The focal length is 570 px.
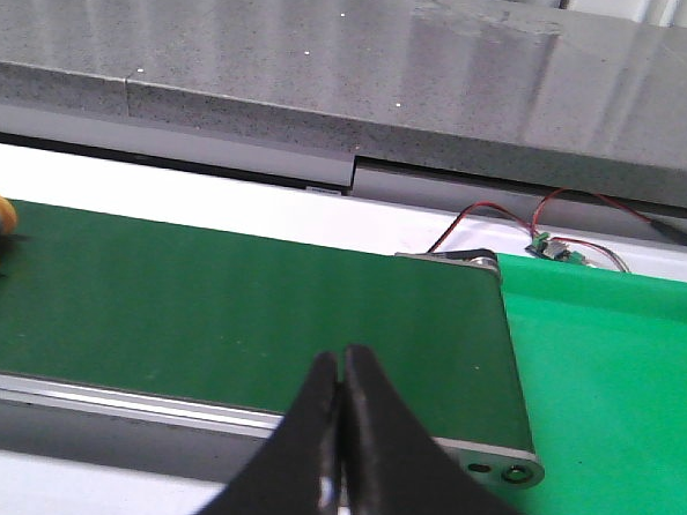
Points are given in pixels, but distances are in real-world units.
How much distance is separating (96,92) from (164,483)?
37.6cm

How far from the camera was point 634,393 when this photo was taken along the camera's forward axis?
425 mm

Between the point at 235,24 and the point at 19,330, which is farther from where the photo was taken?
the point at 235,24

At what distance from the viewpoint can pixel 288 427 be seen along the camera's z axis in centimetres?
8.3

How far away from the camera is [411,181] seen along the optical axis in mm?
589

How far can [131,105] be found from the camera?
1.785ft

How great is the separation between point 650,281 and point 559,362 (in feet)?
0.40

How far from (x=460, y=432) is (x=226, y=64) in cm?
46.1

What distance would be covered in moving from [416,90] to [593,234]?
0.24 m

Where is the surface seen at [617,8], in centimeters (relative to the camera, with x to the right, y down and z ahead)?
(50.0, -45.6, 104.2)

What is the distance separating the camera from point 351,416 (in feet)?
0.29

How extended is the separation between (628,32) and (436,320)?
830mm

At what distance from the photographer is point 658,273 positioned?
553mm

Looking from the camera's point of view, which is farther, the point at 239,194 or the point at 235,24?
the point at 235,24

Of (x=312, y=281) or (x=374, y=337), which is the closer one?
(x=374, y=337)

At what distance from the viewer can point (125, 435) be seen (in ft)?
1.03

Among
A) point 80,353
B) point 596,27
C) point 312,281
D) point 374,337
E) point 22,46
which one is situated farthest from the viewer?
point 596,27

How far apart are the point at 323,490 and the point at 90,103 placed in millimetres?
563

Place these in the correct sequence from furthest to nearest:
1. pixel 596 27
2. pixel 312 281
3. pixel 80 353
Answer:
pixel 596 27, pixel 312 281, pixel 80 353

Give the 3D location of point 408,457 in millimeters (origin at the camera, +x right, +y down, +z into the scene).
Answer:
(8, 26, 75)

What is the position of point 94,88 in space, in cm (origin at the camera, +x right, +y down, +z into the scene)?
(-23.6, -16.1, 53.6)

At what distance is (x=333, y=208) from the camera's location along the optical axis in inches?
22.76

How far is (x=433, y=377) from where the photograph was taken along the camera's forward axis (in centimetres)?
33.1
